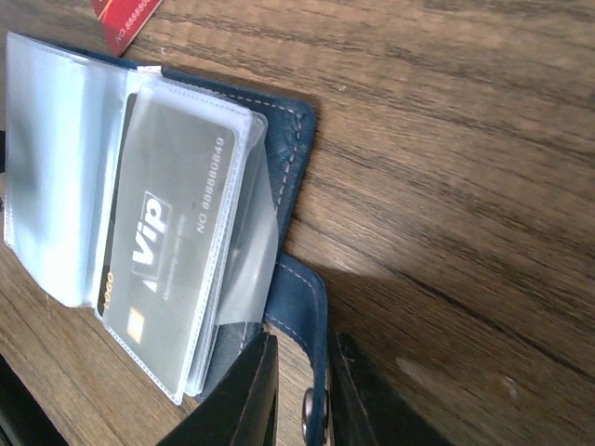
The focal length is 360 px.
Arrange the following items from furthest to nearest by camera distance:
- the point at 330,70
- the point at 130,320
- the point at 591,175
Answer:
the point at 130,320 → the point at 330,70 → the point at 591,175

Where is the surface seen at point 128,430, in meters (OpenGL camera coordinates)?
(-0.075, -0.093, -0.161)

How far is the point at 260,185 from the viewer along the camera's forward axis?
98 mm

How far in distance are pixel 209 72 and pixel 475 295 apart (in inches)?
3.80

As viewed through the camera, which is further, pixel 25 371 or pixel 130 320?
pixel 25 371

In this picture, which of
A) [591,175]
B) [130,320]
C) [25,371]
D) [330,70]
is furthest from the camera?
[25,371]

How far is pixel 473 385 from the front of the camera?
0.08 meters

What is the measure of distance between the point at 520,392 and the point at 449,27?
3.09 inches

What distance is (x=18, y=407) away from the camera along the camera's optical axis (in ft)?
0.79

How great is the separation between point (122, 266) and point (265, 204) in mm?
64

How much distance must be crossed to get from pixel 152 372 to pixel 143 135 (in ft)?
0.26

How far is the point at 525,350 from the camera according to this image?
75mm

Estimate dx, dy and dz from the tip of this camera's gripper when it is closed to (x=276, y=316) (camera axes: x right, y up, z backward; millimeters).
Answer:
(-7, 7, -10)

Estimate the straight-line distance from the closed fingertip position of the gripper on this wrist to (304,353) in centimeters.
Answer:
1.0

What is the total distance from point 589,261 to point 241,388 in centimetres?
6.9

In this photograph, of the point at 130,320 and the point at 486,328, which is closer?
the point at 486,328

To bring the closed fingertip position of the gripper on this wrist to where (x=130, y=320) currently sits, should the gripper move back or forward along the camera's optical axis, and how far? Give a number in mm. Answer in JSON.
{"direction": "forward", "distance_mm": 32}

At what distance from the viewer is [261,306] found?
104 mm

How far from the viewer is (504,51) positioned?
0.232ft

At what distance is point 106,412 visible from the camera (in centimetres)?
17.0

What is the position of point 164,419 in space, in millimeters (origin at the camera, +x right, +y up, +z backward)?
(-53, -80, -145)

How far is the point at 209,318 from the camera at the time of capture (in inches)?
4.16

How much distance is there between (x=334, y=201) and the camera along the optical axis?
0.309ft

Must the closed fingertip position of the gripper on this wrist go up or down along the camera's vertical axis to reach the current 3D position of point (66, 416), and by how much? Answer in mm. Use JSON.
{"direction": "down", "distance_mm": 70}

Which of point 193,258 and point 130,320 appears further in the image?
point 130,320

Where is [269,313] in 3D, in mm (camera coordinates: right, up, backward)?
(-8, -27, -107)

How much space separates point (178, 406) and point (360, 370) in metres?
0.10
